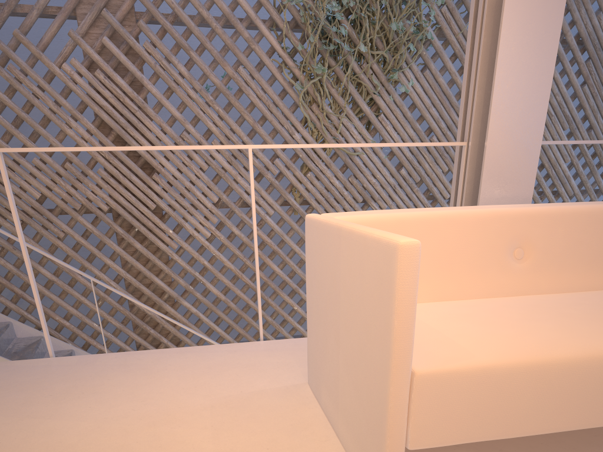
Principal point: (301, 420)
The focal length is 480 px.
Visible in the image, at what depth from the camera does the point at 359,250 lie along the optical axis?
2.05ft

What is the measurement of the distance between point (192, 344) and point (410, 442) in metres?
2.32

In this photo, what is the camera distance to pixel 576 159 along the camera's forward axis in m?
2.98

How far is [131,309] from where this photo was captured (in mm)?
2642

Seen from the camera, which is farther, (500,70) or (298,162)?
(298,162)

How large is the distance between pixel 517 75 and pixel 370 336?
0.96 metres

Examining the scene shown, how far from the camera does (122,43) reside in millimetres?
2157

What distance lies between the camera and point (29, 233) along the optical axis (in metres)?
3.67

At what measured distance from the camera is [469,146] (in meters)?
1.25

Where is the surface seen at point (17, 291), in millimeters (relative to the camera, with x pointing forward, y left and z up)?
(2379, 1395, 634)

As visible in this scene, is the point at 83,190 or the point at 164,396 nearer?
the point at 164,396

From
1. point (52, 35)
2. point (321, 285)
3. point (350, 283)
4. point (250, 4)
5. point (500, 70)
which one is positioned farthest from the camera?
point (250, 4)

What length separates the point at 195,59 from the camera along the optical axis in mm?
2209

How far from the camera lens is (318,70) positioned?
2.32 metres

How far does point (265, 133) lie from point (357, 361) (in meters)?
2.21

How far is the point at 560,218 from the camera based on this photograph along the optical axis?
91 cm

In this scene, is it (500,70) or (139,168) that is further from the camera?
(139,168)

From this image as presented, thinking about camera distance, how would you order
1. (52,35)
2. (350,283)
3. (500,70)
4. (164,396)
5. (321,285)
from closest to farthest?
(350,283) < (321,285) < (164,396) < (500,70) < (52,35)

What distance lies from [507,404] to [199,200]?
7.67ft

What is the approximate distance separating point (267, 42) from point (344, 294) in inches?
146

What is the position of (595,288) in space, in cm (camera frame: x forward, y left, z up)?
(94, -57, 26)

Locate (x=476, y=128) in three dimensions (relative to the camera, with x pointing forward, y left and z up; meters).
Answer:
(1.23, -0.45, 0.74)

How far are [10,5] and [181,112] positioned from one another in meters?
0.74
